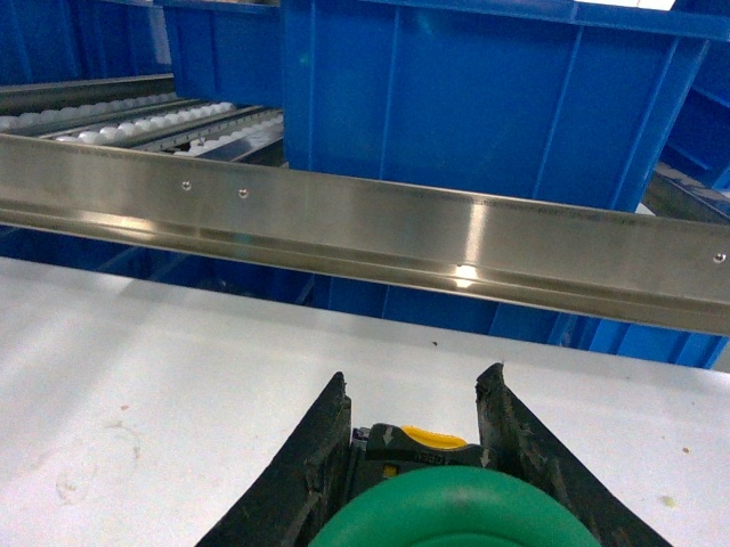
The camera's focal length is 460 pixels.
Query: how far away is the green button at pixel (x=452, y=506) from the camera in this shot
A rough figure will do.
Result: about 0.06 metres
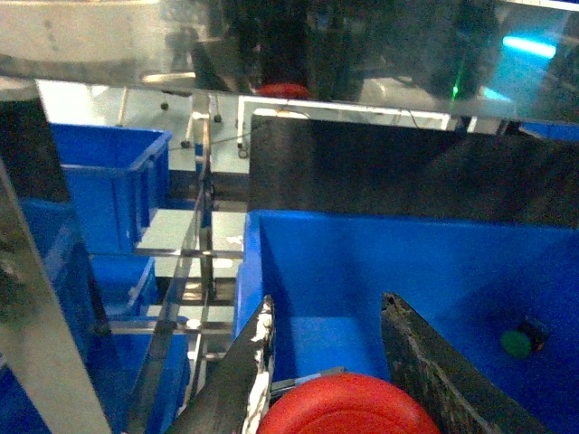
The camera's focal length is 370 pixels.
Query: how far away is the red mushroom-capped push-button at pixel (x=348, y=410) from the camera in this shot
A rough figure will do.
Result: about 0.07 metres
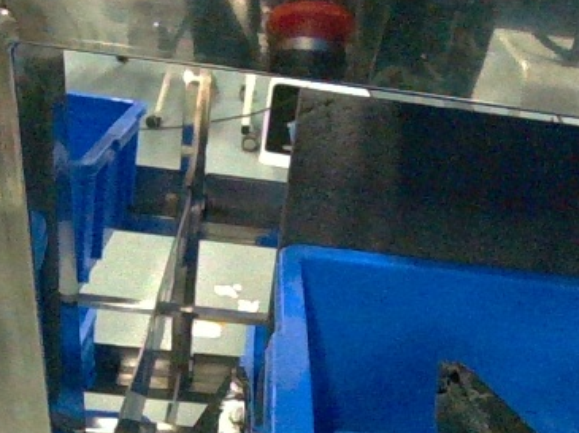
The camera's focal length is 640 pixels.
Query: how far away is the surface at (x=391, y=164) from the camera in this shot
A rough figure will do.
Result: about 0.47 metres
